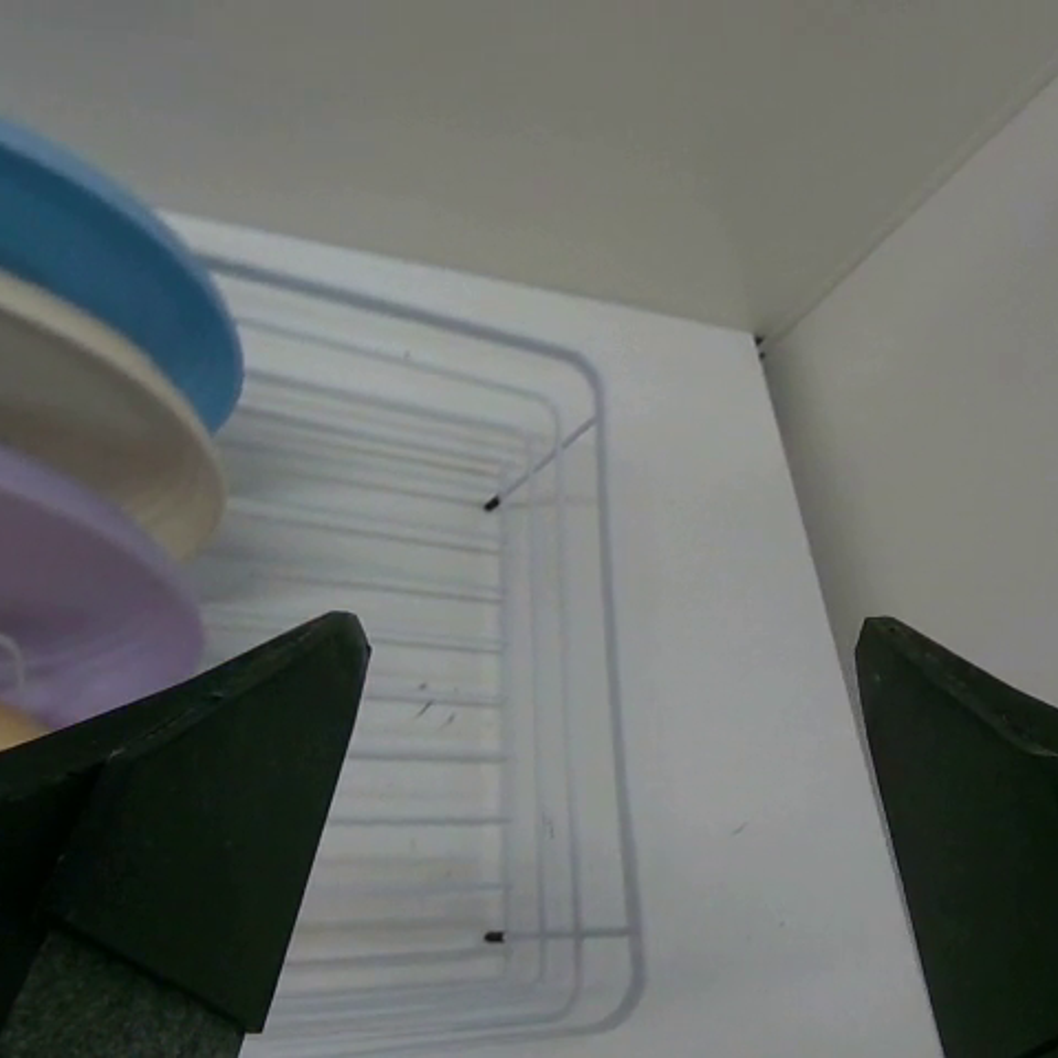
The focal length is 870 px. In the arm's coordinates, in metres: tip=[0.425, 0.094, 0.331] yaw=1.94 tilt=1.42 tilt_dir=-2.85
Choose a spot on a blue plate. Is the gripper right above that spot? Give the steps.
Blue plate: pixel (7, 199)
Going straight down, the gripper lands at: (329, 877)
Offset right in the picture ≈ -0.158 m
Offset up in the picture ≈ 0.170 m
Picture right, in the arm's axes = (cos(yaw), sin(yaw)) = (cos(1.94), sin(1.94)) = (-0.361, 0.933)
Picture up, in the arm's axes = (-sin(yaw), cos(yaw)) = (-0.933, -0.361)
Move = offset right × picture right + offset up × picture up = -0.158 × (-0.361, 0.933) + 0.170 × (-0.933, -0.361) = (-0.102, -0.209) m
Goal = tip + move = (0.425, 0.094) + (-0.102, -0.209) = (0.323, -0.115) m
Length of the move = √((-0.102)² + (-0.209)²) = 0.233 m
Lined up (within 0.02 m)? 0.233 ≥ 0.02, so no
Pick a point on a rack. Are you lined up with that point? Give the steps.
Rack: pixel (417, 452)
Going straight down, the gripper lands at: (329, 877)
Offset right in the picture ≈ 0.009 m
Offset up in the picture ≈ 0.233 m
Picture right, in the arm's axes = (cos(yaw), sin(yaw)) = (cos(1.94), sin(1.94)) = (-0.361, 0.933)
Picture up, in the arm's axes = (-sin(yaw), cos(yaw)) = (-0.933, -0.361)
Move = offset right × picture right + offset up × picture up = 0.009 × (-0.361, 0.933) + 0.233 × (-0.933, -0.361) = (-0.221, -0.076) m
Goal = tip + move = (0.425, 0.094) + (-0.221, -0.076) = (0.204, 0.018) m
Length of the move = √((-0.221)² + (-0.076)²) = 0.234 m
Lined up (within 0.02 m)? 0.234 ≥ 0.02, so no
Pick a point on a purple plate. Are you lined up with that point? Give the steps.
Purple plate: pixel (27, 556)
Going straight down, the gripper lands at: (329, 877)
Offset right in the picture ≈ -0.124 m
Offset up in the picture ≈ 0.065 m
Picture right, in the arm's axes = (cos(yaw), sin(yaw)) = (cos(1.94), sin(1.94)) = (-0.361, 0.933)
Picture up, in the arm's axes = (-sin(yaw), cos(yaw)) = (-0.933, -0.361)
Move = offset right × picture right + offset up × picture up = -0.124 × (-0.361, 0.933) + 0.065 × (-0.933, -0.361) = (-0.016, -0.139) m
Goal = tip + move = (0.425, 0.094) + (-0.016, -0.139) = (0.409, -0.045) m
Length of the move = √((-0.016)² + (-0.139)²) = 0.140 m
Lined up (within 0.02 m)? 0.140 ≥ 0.02, so no
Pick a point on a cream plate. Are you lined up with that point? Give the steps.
Cream plate: pixel (20, 369)
Going straight down, the gripper lands at: (329, 877)
Offset right in the picture ≈ -0.143 m
Offset up in the picture ≈ 0.124 m
Picture right, in the arm's axes = (cos(yaw), sin(yaw)) = (cos(1.94), sin(1.94)) = (-0.361, 0.933)
Picture up, in the arm's axes = (-sin(yaw), cos(yaw)) = (-0.933, -0.361)
Move = offset right × picture right + offset up × picture up = -0.143 × (-0.361, 0.933) + 0.124 × (-0.933, -0.361) = (-0.064, -0.178) m
Goal = tip + move = (0.425, 0.094) + (-0.064, -0.178) = (0.361, -0.084) m
Length of the move = √((-0.064)² + (-0.178)²) = 0.189 m
Lined up (within 0.02 m)? 0.189 ≥ 0.02, so no
